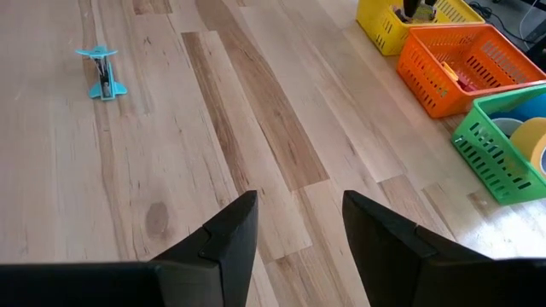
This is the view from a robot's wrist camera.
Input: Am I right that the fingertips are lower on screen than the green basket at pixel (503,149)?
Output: Yes.
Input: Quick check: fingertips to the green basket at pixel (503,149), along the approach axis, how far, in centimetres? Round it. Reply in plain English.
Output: 15 cm ahead.
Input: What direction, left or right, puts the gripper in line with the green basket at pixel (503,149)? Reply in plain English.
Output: The answer is right.
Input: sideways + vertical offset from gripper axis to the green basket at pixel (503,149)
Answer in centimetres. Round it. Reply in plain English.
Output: The gripper should go 20 cm to the right and 3 cm down.
